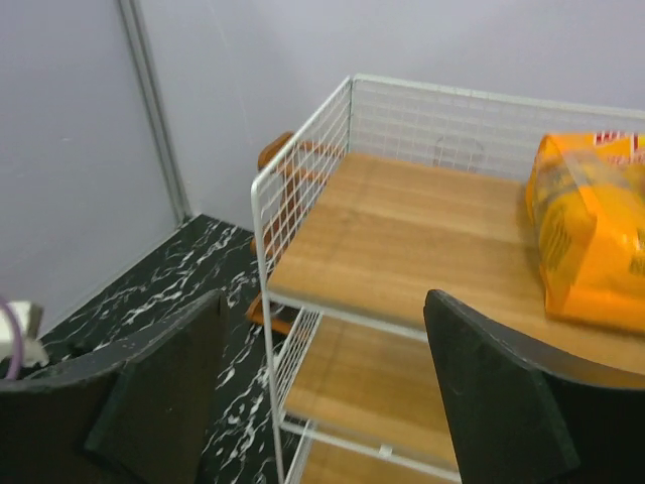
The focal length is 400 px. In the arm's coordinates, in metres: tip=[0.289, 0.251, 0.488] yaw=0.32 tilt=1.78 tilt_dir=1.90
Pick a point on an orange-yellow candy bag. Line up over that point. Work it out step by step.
Orange-yellow candy bag: pixel (586, 194)
Going straight down, the gripper lands at: (322, 385)
Offset right in the image: about 0.145 m
Offset up in the image: about 0.082 m
Image right, in the arm's axes = (cos(yaw), sin(yaw)) = (cos(0.32), sin(0.32)) = (0.949, 0.315)
Image up, in the arm's axes = (-sin(yaw), cos(yaw)) = (-0.315, 0.949)
Move = offset right * image right + offset up * image up = 0.145 * (0.949, 0.315) + 0.082 * (-0.315, 0.949) = (0.112, 0.123) m
Goal = tip + move = (0.289, 0.251) + (0.112, 0.123) = (0.401, 0.374) m
Distance to move = sqrt(0.112^2 + 0.123^2) = 0.166 m
Lined up to begin with (within 0.02 m)? 0.166 >= 0.02, so no
